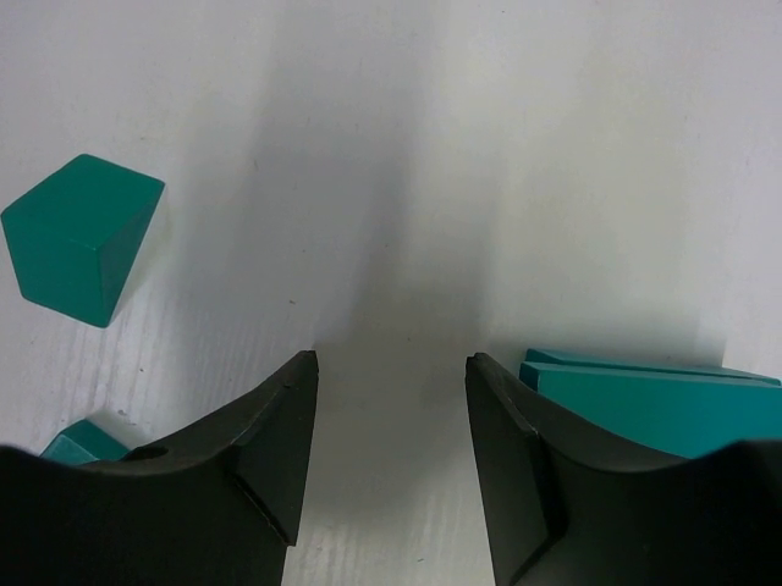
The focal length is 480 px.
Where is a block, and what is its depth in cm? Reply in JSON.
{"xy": [75, 231], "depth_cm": 12.4}
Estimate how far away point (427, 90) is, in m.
0.155
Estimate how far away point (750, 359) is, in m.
0.172
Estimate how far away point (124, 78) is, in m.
0.144
